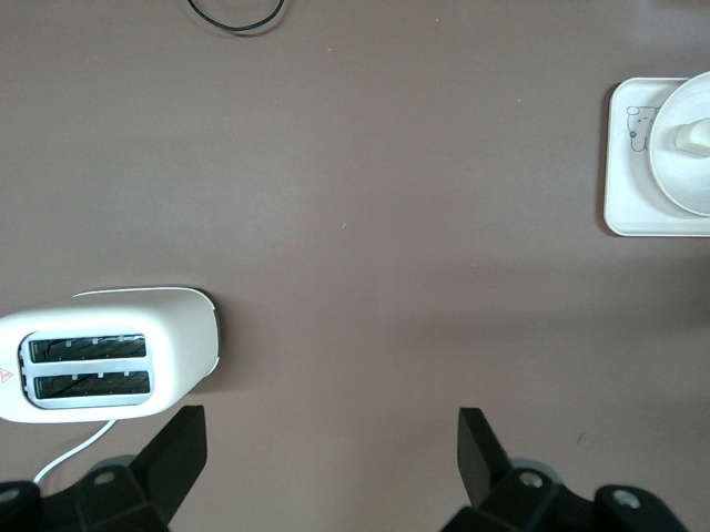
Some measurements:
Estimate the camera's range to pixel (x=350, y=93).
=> 0.60 m
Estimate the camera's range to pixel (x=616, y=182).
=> 0.62 m
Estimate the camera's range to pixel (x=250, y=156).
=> 0.61 m
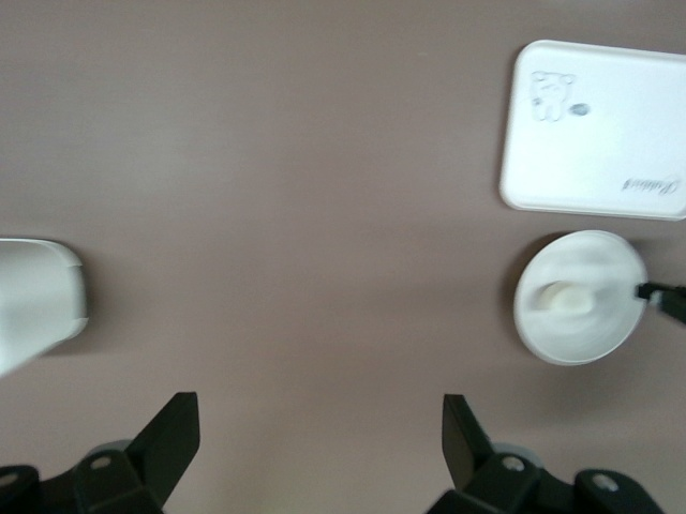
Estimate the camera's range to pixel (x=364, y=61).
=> 0.53 m
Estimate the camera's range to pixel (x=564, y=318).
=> 0.62 m
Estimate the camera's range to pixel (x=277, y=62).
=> 0.52 m
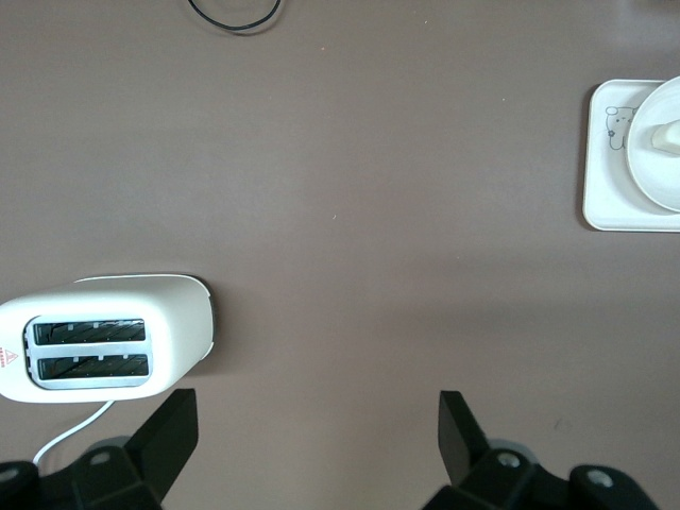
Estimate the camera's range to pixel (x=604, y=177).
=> 0.62 m
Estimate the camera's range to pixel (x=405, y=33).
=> 0.60 m
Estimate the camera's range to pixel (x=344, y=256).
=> 0.62 m
